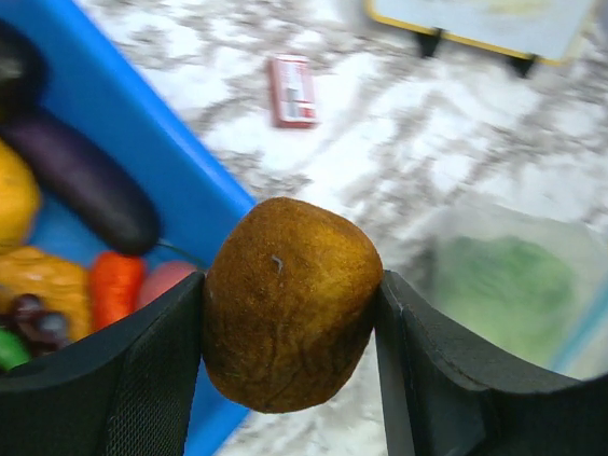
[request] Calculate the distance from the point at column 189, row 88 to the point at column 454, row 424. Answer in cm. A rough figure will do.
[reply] 41 centimetres
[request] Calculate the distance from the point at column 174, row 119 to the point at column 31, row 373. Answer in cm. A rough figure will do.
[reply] 23 centimetres
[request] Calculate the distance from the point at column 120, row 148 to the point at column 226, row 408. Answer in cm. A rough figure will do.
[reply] 19 centimetres
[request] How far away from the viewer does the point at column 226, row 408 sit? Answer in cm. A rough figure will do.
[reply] 27 centimetres
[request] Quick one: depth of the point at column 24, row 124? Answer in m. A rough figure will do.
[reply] 0.32 metres
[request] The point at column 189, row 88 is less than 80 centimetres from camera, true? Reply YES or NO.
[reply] YES
